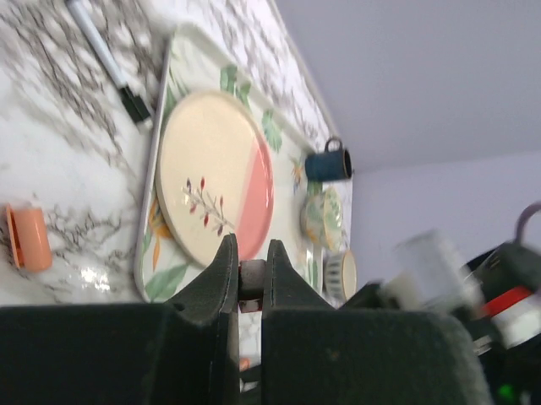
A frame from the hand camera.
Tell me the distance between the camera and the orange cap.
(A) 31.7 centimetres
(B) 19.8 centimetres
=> B
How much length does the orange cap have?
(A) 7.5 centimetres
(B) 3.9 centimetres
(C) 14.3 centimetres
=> B
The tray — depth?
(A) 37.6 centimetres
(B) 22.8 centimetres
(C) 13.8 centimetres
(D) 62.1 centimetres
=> A
